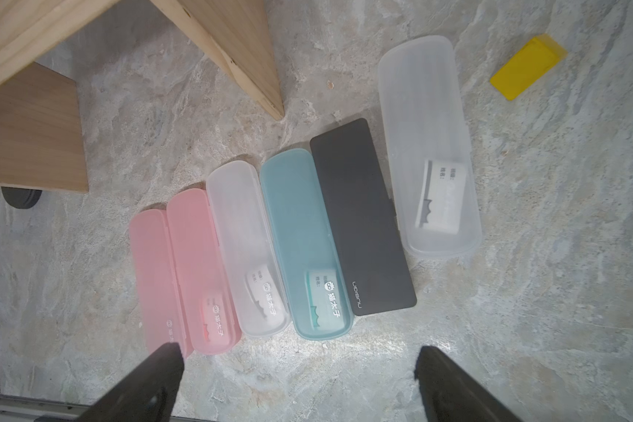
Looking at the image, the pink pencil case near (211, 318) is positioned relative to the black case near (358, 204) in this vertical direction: down.
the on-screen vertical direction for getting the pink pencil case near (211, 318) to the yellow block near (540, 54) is up
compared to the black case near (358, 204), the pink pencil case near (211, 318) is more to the left in this shot.
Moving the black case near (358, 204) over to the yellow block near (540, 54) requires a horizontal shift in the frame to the right.
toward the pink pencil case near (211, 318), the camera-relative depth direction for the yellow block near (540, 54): farther
